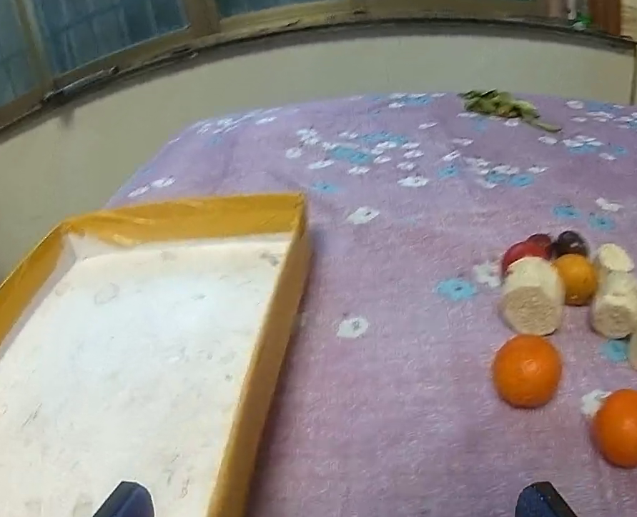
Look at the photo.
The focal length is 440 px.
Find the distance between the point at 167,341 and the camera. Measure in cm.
About 25.9 centimetres
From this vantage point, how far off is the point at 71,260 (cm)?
About 35.7 centimetres
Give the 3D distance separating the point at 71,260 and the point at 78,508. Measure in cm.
About 25.1 centimetres
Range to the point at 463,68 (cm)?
About 120.2 centimetres
